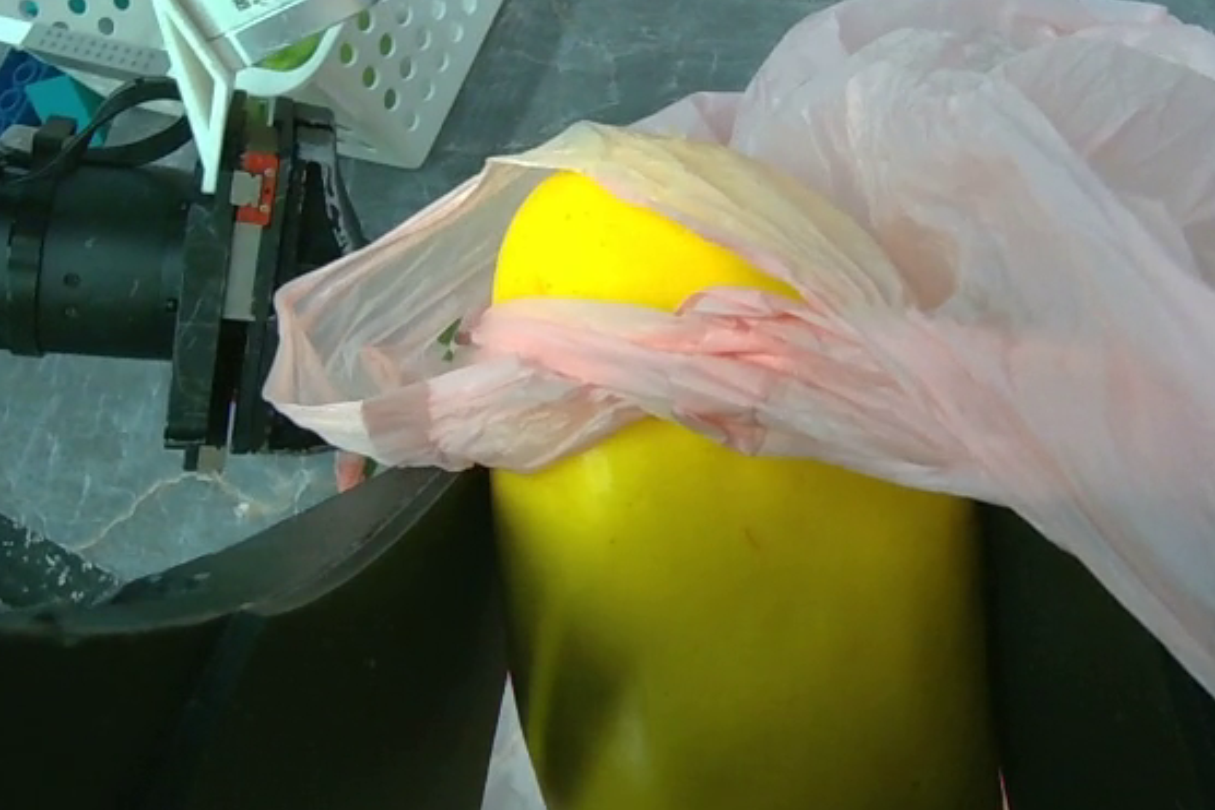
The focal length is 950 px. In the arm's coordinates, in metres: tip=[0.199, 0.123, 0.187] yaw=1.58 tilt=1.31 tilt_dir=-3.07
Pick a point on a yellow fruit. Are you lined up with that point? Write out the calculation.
Yellow fruit: pixel (746, 592)
Going straight down, the gripper lands at: (744, 411)
Gap right in the picture ~ 0.010 m
Gap up in the picture ~ -0.033 m
Picture right, in the arm's axes = (cos(yaw), sin(yaw)) = (cos(1.58), sin(1.58)) = (-0.009, 1.000)
Picture up, in the arm's axes = (-sin(yaw), cos(yaw)) = (-1.000, -0.009)
Move = gap right * picture right + gap up * picture up = 0.010 * (-0.009, 1.000) + (-0.033) * (-1.000, -0.009) = (0.033, 0.010) m
New position = tip + move = (0.199, 0.123) + (0.033, 0.010) = (0.232, 0.133) m
Distance to move = sqrt(0.033**2 + 0.010**2) = 0.034 m
Lined up (within 0.02 m)? 0.034 >= 0.02, so no
